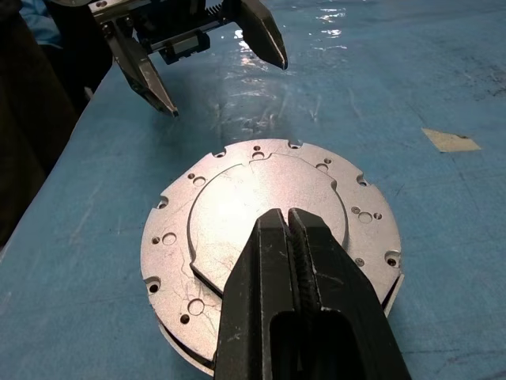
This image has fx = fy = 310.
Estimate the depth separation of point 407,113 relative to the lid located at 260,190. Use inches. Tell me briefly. Estimated 4 in.
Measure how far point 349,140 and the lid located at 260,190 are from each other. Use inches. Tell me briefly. About 5 in apart.
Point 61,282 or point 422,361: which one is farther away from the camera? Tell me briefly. Point 61,282.
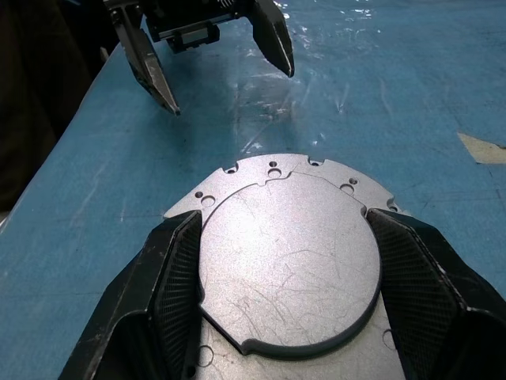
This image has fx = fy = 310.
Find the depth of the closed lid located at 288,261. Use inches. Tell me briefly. Roughly 3 in.
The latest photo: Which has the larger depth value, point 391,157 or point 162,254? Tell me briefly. Point 391,157.
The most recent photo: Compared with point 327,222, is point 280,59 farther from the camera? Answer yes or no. yes
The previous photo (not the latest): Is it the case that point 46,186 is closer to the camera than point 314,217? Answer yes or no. no
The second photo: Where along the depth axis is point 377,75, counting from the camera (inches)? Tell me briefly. Close to 10 in.
